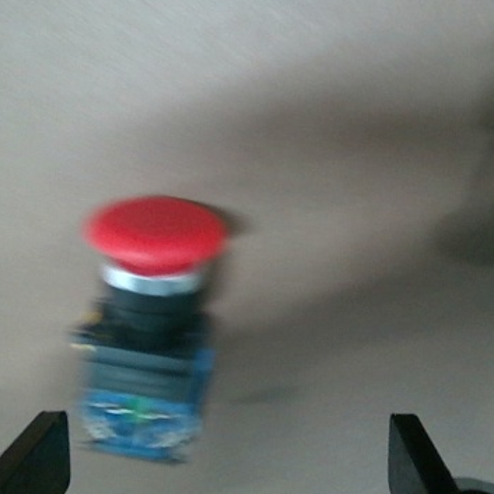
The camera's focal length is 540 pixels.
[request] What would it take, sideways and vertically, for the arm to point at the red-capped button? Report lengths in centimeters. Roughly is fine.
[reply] Left by 2 cm, up by 3 cm
